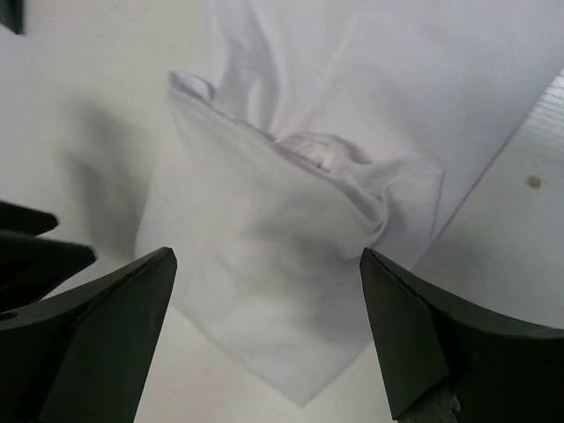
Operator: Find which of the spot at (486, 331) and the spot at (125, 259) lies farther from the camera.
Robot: The spot at (125, 259) lies farther out.
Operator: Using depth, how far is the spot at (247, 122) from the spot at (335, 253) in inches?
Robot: The distance is about 4.1 inches.
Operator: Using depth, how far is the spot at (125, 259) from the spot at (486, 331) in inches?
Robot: Straight line: 14.0 inches.
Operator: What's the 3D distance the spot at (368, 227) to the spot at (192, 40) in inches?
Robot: They're about 6.9 inches apart.
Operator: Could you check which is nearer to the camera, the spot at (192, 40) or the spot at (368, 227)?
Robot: The spot at (368, 227) is the nearer one.
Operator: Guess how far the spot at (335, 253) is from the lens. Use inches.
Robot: The camera is 8.8 inches from the spot at (335, 253).
